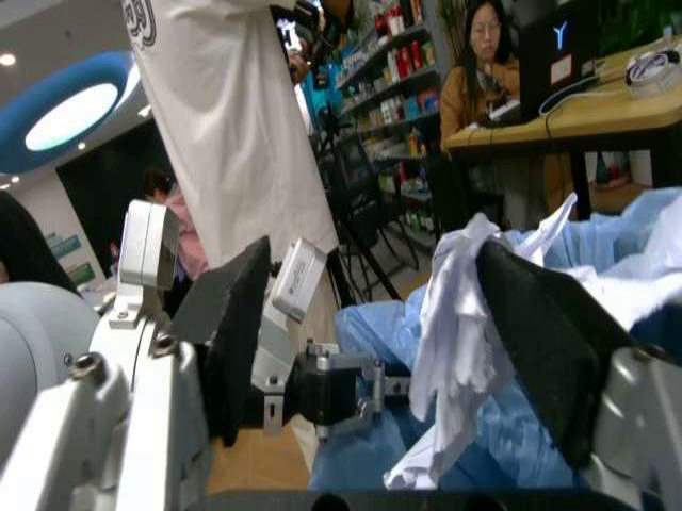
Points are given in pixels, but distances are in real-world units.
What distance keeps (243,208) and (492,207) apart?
1476 millimetres

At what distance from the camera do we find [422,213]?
2.799 m

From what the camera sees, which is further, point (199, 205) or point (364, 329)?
point (199, 205)

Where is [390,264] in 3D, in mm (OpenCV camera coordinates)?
(424, 50, 2893)

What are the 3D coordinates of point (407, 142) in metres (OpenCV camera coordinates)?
(0.559, -0.709, 2.853)

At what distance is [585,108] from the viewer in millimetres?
1134

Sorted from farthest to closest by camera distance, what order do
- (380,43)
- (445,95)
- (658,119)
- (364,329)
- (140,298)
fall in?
(380,43) > (445,95) > (658,119) > (364,329) > (140,298)

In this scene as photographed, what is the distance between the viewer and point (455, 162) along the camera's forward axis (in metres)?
1.716

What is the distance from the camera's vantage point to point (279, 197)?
2.306 ft

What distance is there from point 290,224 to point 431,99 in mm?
2127

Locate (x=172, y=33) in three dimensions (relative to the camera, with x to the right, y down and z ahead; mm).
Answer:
(-306, -304, 623)

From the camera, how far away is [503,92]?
1.750 metres

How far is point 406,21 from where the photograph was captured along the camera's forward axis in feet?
8.167

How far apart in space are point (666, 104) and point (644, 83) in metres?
0.127

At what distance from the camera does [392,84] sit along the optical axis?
271.7 cm

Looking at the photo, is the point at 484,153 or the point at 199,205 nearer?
the point at 199,205

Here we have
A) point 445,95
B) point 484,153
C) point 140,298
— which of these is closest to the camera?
point 140,298

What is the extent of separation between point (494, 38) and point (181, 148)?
154.7 cm

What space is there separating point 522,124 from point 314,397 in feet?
4.555

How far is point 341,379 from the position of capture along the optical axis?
0.712ft

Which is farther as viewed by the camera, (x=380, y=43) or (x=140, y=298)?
(x=380, y=43)

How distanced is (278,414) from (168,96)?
0.601 m

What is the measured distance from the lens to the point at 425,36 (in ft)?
8.063
